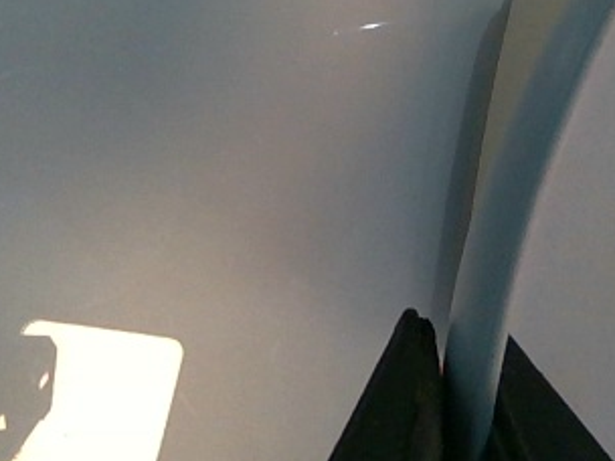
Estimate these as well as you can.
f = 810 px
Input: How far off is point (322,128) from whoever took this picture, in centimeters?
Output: It's 41.8 centimeters away.
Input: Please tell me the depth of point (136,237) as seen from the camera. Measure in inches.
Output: About 14.8 inches.
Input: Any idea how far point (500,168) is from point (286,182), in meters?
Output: Estimated: 0.329 meters.
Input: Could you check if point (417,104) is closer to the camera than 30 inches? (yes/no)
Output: yes
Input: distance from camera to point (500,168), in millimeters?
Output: Point (500,168) sits about 83 millimeters away.
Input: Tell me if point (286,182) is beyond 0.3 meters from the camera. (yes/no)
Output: yes
